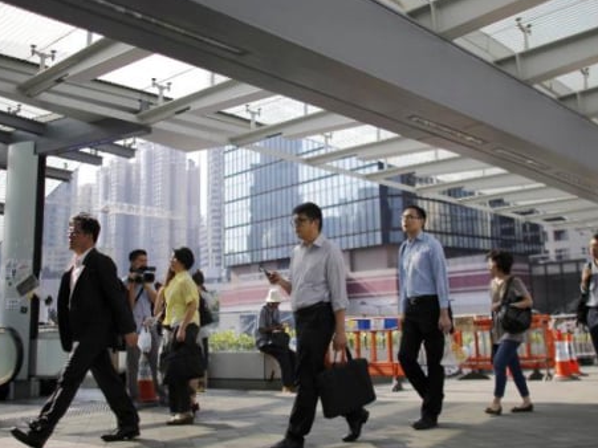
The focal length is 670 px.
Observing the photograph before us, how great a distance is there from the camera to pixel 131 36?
5.48 meters

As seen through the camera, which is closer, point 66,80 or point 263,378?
point 66,80

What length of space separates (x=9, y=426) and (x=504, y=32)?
6.98 meters

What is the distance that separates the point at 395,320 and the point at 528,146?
544 cm

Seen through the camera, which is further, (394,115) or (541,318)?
(541,318)

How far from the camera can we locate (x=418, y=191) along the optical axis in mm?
14214

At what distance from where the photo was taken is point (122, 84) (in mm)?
9340

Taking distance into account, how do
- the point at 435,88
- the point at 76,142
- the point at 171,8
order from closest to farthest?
the point at 171,8 → the point at 435,88 → the point at 76,142

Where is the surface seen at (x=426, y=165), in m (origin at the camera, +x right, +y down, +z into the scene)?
(2.47, -1.15, 12.85)

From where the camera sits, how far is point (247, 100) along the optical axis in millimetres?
8741

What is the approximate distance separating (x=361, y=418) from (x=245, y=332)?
31.3 feet

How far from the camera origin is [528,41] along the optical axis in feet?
26.7

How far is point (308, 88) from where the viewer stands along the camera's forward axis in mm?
6652

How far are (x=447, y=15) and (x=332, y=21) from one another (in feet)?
5.70

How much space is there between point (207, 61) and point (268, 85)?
816mm

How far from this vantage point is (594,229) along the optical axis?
20761 millimetres

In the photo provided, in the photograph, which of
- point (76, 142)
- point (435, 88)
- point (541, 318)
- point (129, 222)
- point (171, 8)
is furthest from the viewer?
point (129, 222)

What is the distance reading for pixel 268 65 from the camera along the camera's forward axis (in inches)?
239

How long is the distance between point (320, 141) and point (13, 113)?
503cm

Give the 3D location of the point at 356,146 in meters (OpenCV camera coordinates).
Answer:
(1.00, -1.36, 11.65)

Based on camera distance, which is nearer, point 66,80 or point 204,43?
point 204,43

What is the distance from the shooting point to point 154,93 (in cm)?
969

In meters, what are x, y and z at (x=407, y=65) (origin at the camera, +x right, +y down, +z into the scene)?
(1.12, -1.62, 6.79)
